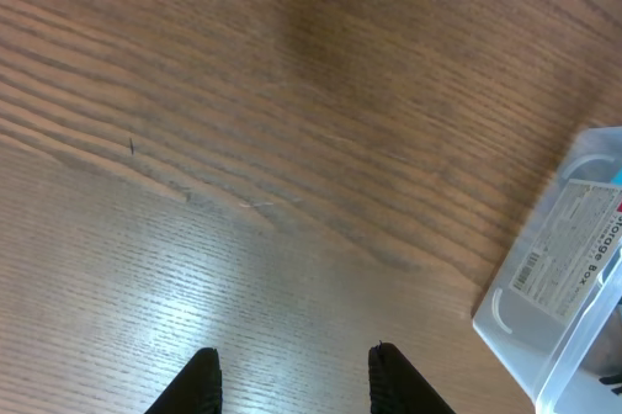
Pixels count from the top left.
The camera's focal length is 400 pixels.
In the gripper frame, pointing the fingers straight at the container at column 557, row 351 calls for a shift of 126 millimeters right and 78 millimeters down.
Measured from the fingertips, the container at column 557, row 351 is 171 millimeters away.
